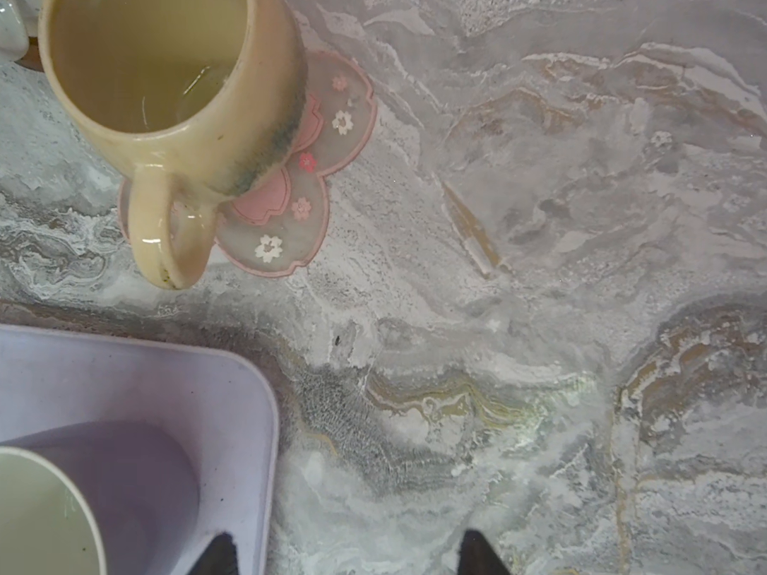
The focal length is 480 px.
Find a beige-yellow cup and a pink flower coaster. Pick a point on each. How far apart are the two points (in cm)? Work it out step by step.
Beige-yellow cup: at (168, 29), depth ≈ 22.3 cm
Pink flower coaster: at (272, 226), depth ≈ 25.7 cm
Gap across the image ≈ 9.3 cm
Depth gap = 25.7 − 22.3 = 3.4 cm
Total distance = √(gap across the image² + depth gap²) = √(9.3² + 3.4²) = 9.9 cm
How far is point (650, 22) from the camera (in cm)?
24.3
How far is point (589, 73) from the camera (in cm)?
24.5
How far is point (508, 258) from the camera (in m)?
0.242
